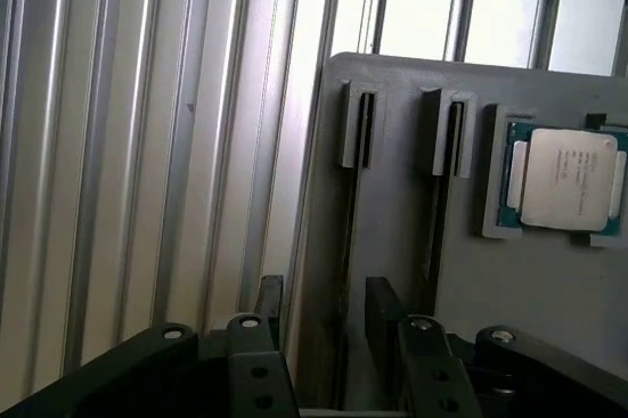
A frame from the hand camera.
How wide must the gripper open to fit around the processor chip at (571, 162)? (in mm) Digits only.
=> 38
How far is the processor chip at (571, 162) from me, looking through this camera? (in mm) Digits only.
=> 187
